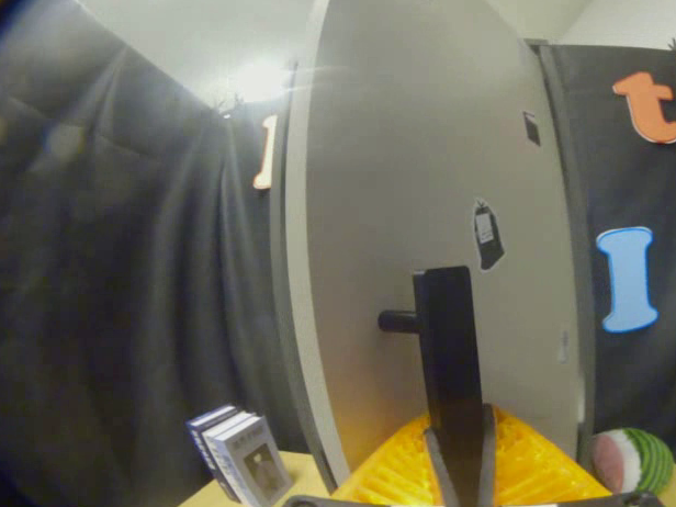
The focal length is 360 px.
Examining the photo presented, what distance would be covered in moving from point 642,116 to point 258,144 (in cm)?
106.6

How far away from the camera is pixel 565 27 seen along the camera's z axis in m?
1.405

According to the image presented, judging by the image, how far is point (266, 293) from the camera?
3.239 feet

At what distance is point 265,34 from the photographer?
1691 millimetres

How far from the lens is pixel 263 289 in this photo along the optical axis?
3.248ft

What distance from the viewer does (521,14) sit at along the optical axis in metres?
1.411

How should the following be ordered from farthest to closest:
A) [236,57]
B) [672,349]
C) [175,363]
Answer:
[236,57] > [175,363] > [672,349]

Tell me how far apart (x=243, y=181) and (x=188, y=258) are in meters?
0.293

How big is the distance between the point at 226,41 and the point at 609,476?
8.494 ft

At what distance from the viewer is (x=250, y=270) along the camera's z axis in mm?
1007

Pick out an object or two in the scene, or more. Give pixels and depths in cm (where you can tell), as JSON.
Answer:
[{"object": "shoe cabinet door", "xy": [409, 186]}, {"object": "toy watermelon slice", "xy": [637, 460], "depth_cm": 33.6}, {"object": "black vertical bar handle", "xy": [444, 338]}]

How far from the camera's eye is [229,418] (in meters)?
0.653

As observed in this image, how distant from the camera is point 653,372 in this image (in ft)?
1.870

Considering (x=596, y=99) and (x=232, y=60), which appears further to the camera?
(x=232, y=60)

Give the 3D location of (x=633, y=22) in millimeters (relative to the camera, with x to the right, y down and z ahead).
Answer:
(1076, -1195, 822)

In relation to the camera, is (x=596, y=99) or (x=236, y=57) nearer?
(x=596, y=99)

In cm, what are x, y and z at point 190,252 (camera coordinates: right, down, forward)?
(-42.4, -0.5, 95.6)

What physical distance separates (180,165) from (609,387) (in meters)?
1.308
